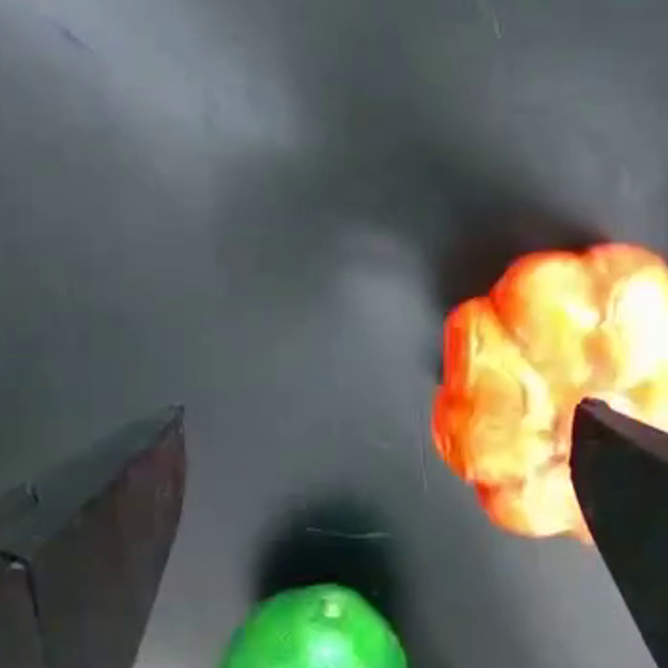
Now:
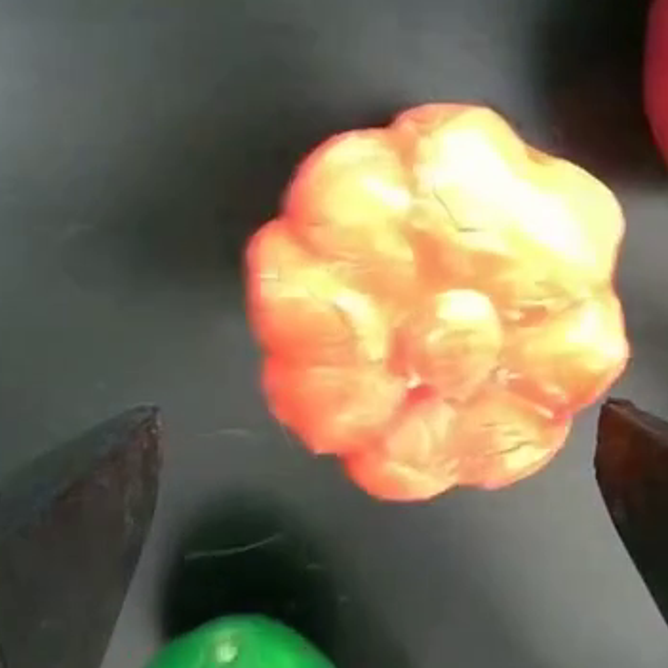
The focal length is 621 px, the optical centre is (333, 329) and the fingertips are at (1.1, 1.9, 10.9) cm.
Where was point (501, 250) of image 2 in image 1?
[653, 377]
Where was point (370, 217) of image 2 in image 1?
[561, 326]
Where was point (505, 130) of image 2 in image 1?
out of view
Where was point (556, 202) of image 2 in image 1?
out of view
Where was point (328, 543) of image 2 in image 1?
[419, 549]
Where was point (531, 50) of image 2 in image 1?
out of view
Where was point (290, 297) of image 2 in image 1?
[486, 364]
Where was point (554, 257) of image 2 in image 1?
out of view
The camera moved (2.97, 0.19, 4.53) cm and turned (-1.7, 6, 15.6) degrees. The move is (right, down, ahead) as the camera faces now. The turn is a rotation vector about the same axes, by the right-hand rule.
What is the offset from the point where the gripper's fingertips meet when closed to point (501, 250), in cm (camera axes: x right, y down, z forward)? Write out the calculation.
In image 1: (653, 377)
Lens distortion: small
With the camera's turn undone = (653, 377) rotated by (1.7, -6, -15.6) degrees = (574, 282)
Parallax in x = 574 - 501 = 73 px
Pixels from centre = 574 - 333 = 241 px
Depth = (focal length * move right - pixels from centre * move ahead) / parallax = (621 * 2.97 - 241 * 4.53) / 73 = (1844.37 - 1091.73) / 73 = 752.64 / 73 = 10.3 cm
Right of the camera = (x - centre x) * depth / focal length = (501 - 333) * 10.3 / 621 = 2.8 cm
Down from the camera = (y - centre y) * depth / focal length = (250 - 329) * 10.3 / 621 = -1.3 cm
From the fingertips = (right, down, depth) - fingertips = (2.8, -1.3, 10.3) - (1.1, 1.9, 10.9) = (1.7, -3.2, -0.6) cm
Is that point where the fingertips would close? no
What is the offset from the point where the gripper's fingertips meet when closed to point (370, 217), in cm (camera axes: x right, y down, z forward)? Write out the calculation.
In image 1: (561, 326)
Lens distortion: small
With the camera's turn undone = (561, 326) rotated by (1.7, -6, -15.6) degrees = (480, 257)
Parallax in x = 480 - 370 = 110 px
Pixels from centre = 480 - 333 = 147 px
Depth = (focal length * move right - pixels from centre * move ahead) / parallax = (621 * 2.97 - 147 * 4.53) / 110 = (1844.37 - 665.91) / 110 = 1178.46 / 110 = 10.7 cm
Right of the camera = (x - centre x) * depth / focal length = (370 - 333) * 10.7 / 621 = 0.6 cm
Down from the camera = (y - centre y) * depth / focal length = (217 - 329) * 10.7 / 621 = -1.9 cm
From the fingertips = (right, down, depth) - fingertips = (0.6, -1.9, 10.7) - (1.1, 1.9, 10.9) = (-0.5, -3.8, -0.2) cm
Is that point where the fingertips would close? no
